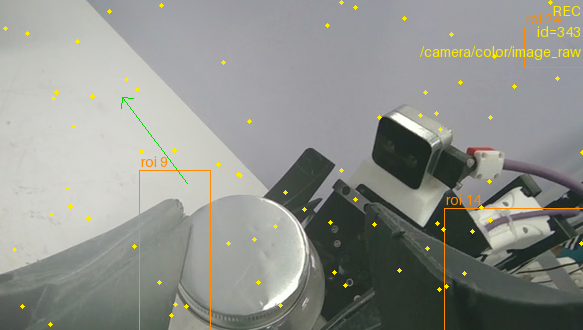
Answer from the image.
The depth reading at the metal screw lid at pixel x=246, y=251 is 0.15 m.
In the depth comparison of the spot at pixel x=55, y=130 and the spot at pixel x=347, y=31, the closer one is the spot at pixel x=55, y=130.
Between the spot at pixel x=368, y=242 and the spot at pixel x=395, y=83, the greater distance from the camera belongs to the spot at pixel x=395, y=83.
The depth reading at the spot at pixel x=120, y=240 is 0.10 m.
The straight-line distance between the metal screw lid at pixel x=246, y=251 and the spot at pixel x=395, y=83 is 0.59 m.
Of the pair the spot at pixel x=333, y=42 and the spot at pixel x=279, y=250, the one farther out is the spot at pixel x=333, y=42.
